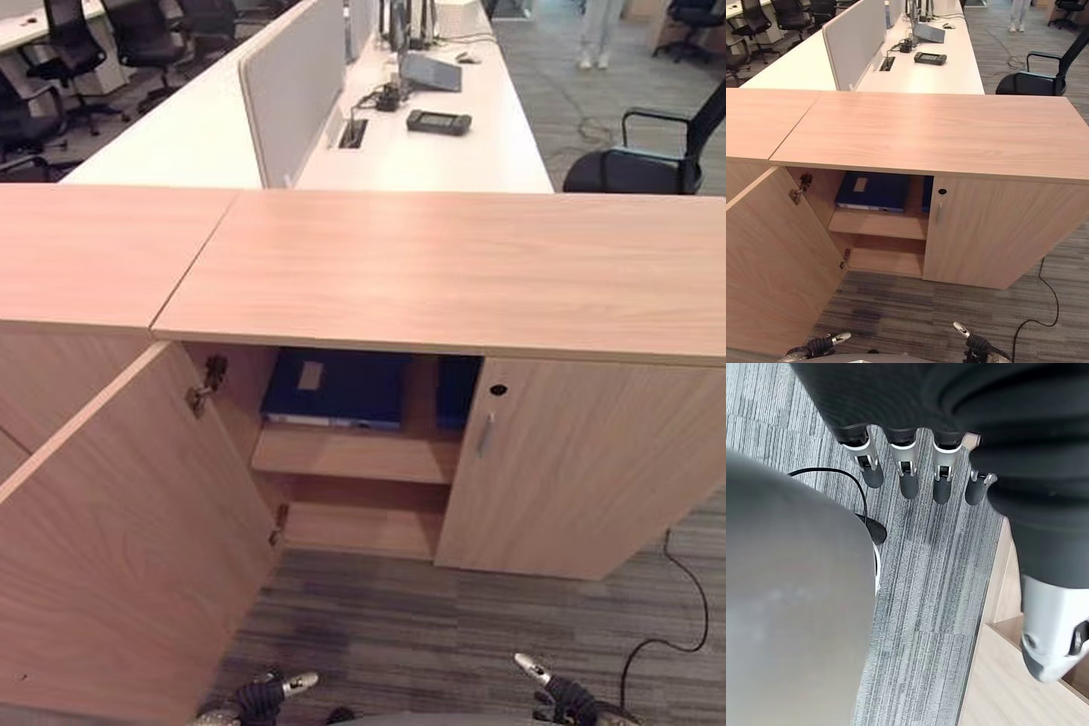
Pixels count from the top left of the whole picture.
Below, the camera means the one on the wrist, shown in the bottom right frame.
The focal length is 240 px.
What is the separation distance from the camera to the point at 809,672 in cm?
10.7

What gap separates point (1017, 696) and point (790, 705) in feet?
1.849

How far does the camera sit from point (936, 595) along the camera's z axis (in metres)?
0.670

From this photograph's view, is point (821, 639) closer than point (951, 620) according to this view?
Yes

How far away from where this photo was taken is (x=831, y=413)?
8.8cm

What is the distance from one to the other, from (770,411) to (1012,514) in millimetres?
665

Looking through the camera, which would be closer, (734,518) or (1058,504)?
(1058,504)

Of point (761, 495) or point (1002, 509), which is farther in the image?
point (761, 495)

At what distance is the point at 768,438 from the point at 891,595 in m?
0.469

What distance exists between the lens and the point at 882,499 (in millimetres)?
621

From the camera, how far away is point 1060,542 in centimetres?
5.0

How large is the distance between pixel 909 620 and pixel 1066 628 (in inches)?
24.92

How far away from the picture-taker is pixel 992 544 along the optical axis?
0.688 m

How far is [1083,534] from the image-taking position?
4.7cm

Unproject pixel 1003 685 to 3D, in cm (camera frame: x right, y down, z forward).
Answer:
(23.4, 34.6, 54.4)

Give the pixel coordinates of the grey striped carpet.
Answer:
(926, 590)

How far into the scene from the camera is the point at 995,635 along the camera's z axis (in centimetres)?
61.4

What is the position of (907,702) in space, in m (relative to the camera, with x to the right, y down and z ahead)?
(0.001, 0.473, 0.679)
